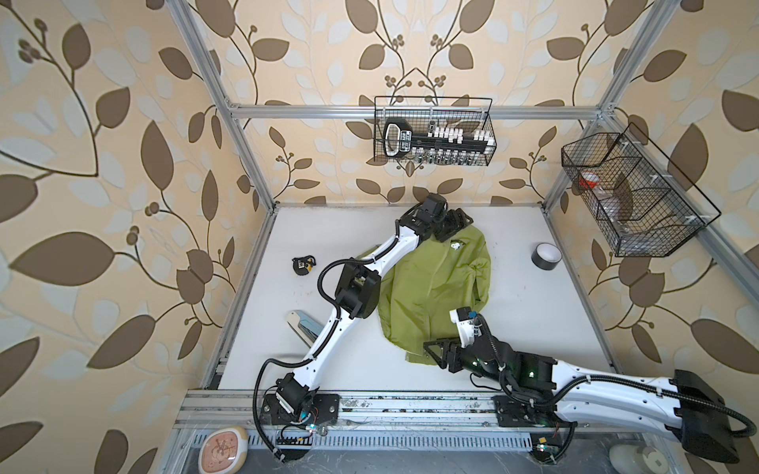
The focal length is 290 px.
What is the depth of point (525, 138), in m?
1.020
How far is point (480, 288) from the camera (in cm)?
89.9
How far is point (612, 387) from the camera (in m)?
0.503
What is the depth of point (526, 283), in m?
0.991
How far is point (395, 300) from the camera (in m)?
0.896
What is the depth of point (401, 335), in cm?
84.9
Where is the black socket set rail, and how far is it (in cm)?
(435, 145), 86.0 cm
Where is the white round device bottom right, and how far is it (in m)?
(629, 459), 0.638 m
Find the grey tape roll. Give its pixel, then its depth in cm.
(545, 256), 105.9 cm
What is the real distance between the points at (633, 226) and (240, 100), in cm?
120.0
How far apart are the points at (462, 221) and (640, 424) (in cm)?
58.3
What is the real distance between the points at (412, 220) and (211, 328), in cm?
69.7
